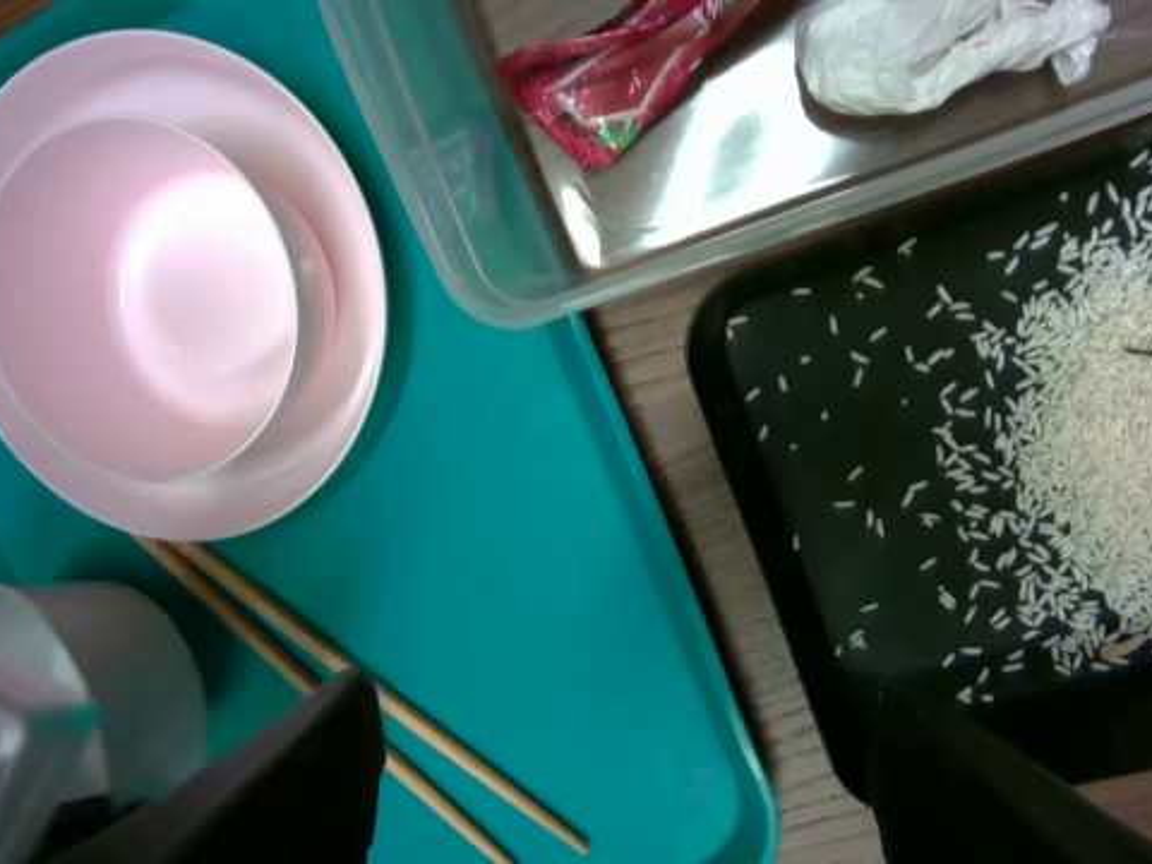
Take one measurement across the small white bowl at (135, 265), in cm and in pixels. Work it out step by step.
Real span: about 12.8 cm
Edge pixels: (76, 125), (201, 470)
Apparent span = sqrt((201 - 76)^2 + (470 - 125)^2) = 367 px
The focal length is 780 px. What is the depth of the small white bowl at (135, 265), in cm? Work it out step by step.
Depth = focal length * real span / apparent span = 780 * 12.8 / 367 = 27.2 cm
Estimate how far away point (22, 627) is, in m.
0.269
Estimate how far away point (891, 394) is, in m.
0.266
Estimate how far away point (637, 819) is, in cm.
31.2
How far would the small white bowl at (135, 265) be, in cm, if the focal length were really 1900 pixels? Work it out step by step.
Depth = focal length * real span / apparent span = 1900 * 12.8 / 367 = 66.3 cm
